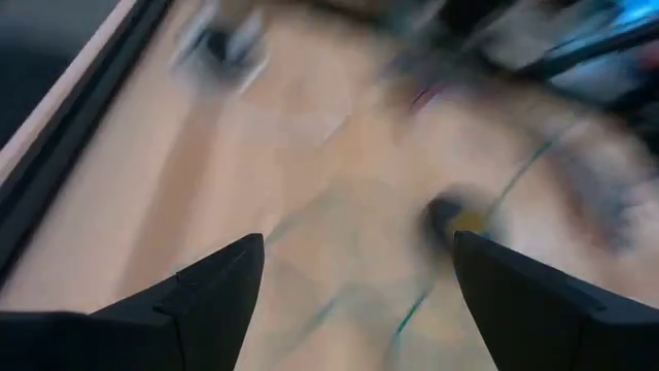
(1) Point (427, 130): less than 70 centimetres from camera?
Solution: yes
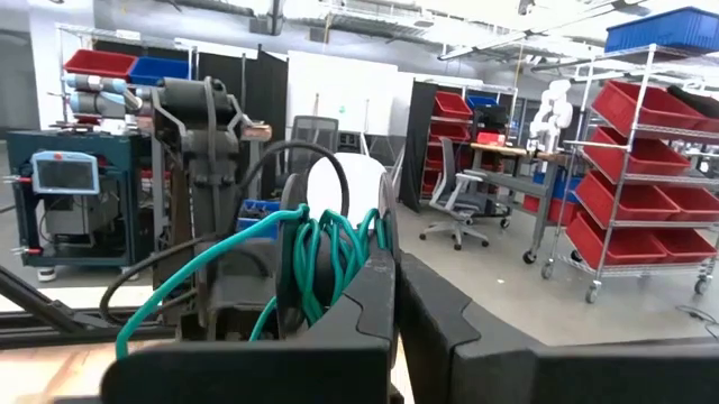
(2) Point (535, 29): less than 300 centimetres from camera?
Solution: no
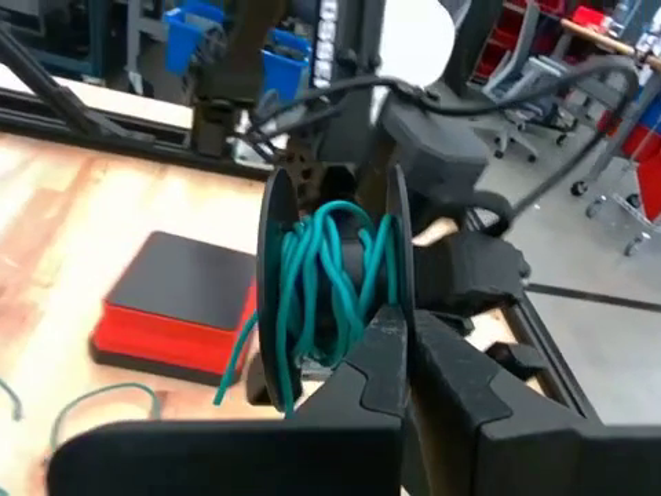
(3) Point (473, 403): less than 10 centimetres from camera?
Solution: yes
